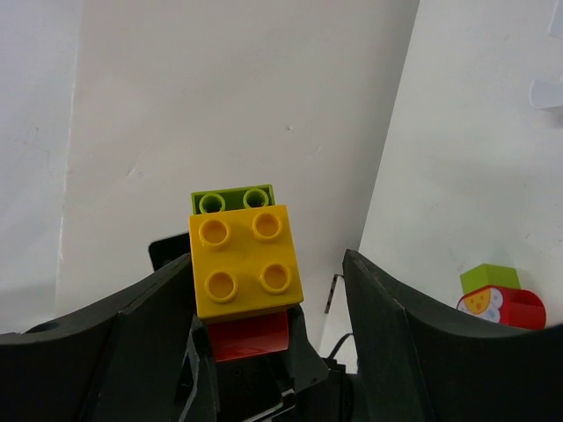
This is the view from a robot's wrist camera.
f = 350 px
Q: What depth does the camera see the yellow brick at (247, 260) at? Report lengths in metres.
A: 0.11 metres
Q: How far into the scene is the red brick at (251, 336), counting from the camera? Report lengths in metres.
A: 0.14 metres
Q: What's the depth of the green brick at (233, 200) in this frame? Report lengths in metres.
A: 0.13 metres
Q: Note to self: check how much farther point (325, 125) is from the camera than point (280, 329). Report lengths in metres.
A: 0.52 metres
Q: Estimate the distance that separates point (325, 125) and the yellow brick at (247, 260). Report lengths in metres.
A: 0.59 metres
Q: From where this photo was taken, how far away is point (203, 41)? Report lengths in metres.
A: 0.60 metres
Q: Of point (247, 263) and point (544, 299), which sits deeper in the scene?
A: point (544, 299)
